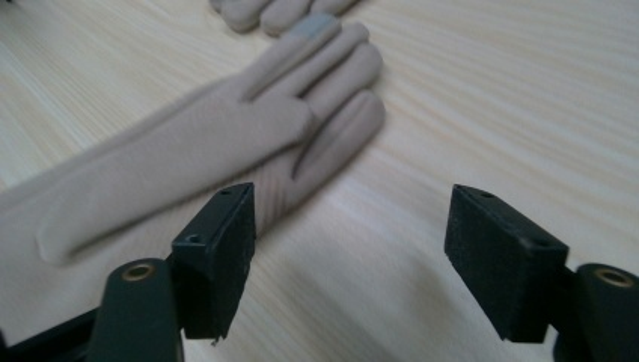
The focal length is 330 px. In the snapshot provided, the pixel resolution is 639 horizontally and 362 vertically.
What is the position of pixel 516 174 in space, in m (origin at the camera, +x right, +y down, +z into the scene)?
(0.082, -0.003, 0.135)

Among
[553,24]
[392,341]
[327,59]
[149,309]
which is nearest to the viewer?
[149,309]

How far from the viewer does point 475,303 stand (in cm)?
11.0

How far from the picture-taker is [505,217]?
0.240 ft

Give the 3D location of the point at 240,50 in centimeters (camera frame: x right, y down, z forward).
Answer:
(-4.4, -7.4, 18.3)

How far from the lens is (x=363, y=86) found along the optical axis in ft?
0.504

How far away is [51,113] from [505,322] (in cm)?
21.2

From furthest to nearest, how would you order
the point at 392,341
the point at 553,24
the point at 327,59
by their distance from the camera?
the point at 553,24 > the point at 327,59 > the point at 392,341

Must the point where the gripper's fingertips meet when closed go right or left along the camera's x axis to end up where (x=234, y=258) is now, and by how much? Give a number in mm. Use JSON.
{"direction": "left", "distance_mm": 28}

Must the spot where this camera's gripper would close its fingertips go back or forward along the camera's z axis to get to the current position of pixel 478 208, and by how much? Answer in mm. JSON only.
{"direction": "back", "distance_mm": 33}

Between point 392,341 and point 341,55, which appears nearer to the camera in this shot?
point 392,341

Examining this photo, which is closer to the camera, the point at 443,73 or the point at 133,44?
the point at 443,73

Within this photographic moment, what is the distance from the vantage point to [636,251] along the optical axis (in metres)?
0.116

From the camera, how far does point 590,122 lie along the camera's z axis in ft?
0.480

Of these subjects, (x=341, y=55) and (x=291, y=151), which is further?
(x=341, y=55)

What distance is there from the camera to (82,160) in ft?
0.486

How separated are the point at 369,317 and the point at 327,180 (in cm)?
5.6

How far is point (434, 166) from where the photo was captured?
0.457 ft

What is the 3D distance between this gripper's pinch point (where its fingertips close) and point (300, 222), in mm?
25

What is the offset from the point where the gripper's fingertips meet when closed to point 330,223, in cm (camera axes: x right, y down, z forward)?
(-0.4, 0.8, 1.6)

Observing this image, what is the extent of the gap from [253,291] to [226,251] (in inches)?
2.09

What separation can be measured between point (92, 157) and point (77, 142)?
17mm

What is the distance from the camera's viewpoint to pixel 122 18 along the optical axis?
0.206 metres

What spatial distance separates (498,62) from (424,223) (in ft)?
0.343

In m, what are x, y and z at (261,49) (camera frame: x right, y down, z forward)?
(-0.032, -0.074, 0.183)

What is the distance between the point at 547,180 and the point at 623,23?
12.0 cm

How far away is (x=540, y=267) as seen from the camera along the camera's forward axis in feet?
0.207
